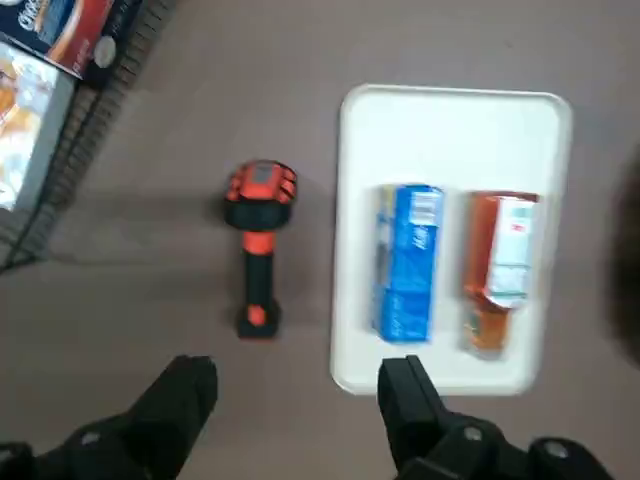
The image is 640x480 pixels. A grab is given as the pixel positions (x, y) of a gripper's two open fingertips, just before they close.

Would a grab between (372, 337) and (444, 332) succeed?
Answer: No

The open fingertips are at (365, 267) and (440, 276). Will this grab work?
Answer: Yes

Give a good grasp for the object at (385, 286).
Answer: [[368, 270], [439, 260]]

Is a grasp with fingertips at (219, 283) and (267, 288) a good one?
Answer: No

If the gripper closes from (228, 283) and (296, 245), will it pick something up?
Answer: Yes

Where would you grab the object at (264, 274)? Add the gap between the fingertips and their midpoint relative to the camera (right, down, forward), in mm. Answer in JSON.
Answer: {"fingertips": [[236, 247], [284, 251]], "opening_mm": 53, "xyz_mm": [-68, 6, 424]}

